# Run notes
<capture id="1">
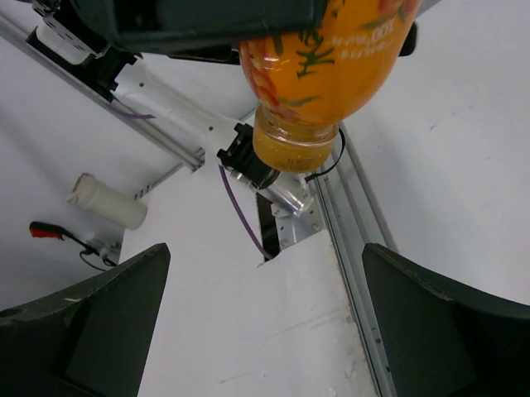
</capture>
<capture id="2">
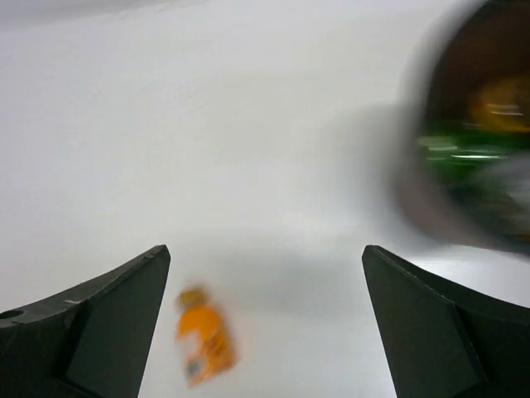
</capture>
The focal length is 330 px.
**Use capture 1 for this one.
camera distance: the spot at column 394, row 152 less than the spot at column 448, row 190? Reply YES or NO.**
NO.

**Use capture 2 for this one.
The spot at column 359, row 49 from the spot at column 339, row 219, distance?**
25.7 centimeters.

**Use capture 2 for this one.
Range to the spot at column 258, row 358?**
45.2 centimeters.

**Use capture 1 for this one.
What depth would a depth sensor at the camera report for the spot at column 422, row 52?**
55.1 centimeters.

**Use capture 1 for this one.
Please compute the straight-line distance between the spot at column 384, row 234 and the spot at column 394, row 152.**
13.3 centimeters.

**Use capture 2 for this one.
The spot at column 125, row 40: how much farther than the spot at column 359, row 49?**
9.4 centimeters.

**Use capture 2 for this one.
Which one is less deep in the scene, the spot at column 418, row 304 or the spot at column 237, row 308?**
The spot at column 418, row 304.

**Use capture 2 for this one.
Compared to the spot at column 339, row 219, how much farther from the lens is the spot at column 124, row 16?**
12.9 centimeters.

